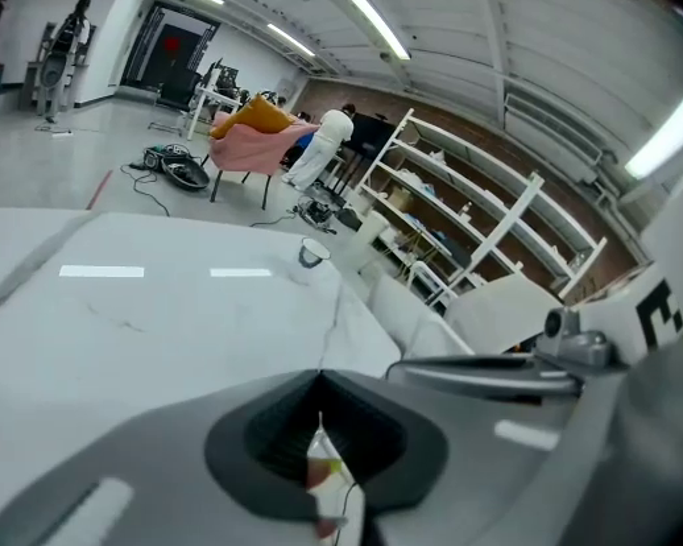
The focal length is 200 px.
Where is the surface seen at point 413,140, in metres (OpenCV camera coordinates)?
(1.282, -2.257, 2.989)

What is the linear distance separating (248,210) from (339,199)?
238.0cm

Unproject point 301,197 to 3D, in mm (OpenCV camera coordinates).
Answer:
(-532, -1036, 2553)

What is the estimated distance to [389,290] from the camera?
84.9 cm

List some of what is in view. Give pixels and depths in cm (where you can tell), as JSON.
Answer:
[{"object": "mug", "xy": [311, 253], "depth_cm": 41.7}, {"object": "tabletop", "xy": [125, 329]}]

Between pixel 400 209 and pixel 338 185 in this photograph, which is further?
pixel 338 185

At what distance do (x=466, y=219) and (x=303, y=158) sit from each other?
233.7 cm

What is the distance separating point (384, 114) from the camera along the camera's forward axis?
329.5 cm

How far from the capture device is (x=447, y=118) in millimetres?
2654

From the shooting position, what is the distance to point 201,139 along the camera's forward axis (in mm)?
2224

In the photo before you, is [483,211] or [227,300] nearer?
[227,300]

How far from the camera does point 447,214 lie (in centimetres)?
252.4

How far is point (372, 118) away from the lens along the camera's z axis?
300.0 cm

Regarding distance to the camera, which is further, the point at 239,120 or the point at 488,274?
the point at 488,274

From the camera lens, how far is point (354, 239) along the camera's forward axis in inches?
97.94

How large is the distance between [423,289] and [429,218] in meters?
1.108

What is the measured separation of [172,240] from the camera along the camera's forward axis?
311 millimetres

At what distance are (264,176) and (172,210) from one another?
5.875ft
